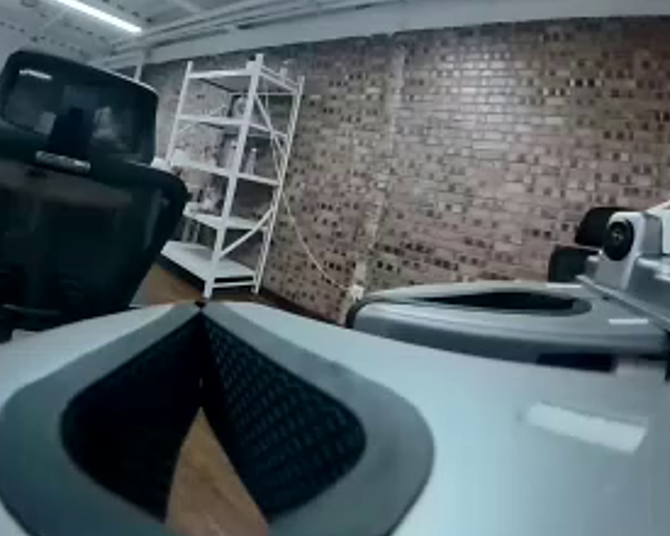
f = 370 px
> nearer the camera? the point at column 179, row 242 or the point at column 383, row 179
The point at column 383, row 179.
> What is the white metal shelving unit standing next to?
A brick wall
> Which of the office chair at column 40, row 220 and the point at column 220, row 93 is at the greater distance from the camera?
The point at column 220, row 93.
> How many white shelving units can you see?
One
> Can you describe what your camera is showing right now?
I see a room with a patterned brick wall, a white metal shelving unit, a black mesh office chair on the left, and pale, smooth equipment with dark openings in the foreground.
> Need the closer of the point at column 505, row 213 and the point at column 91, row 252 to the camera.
The point at column 91, row 252.
